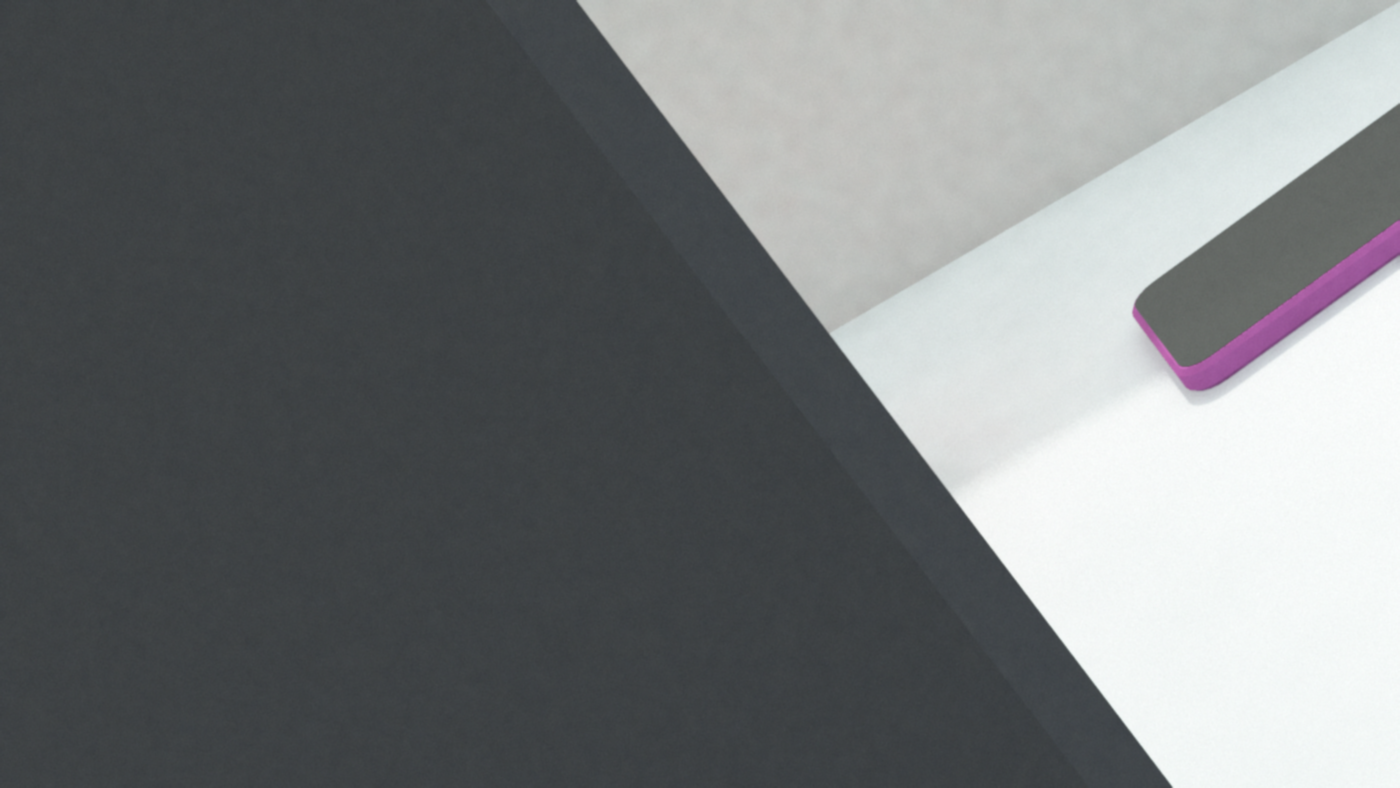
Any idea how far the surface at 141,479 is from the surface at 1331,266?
Approx. 22.3 inches.
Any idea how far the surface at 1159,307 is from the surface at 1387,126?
Approx. 3.2 inches.
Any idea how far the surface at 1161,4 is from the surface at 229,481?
Approx. 28.0 inches.
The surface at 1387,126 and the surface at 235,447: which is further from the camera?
The surface at 1387,126.
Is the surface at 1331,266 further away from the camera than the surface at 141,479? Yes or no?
Yes.
